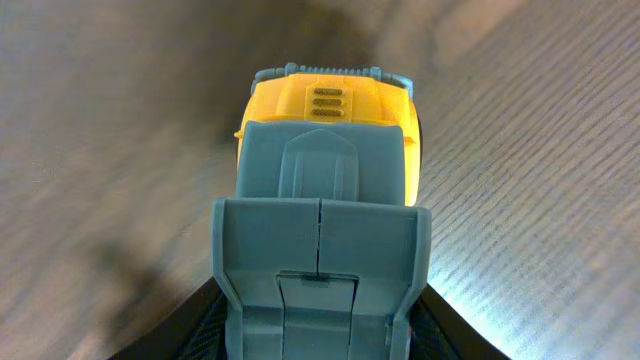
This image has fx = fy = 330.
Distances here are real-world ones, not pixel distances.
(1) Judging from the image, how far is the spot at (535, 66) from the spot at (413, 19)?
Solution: about 5.7 centimeters
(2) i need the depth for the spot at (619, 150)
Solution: about 14.4 centimeters
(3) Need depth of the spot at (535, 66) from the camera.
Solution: about 14.0 centimeters
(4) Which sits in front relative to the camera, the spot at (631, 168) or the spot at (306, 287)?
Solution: the spot at (306, 287)
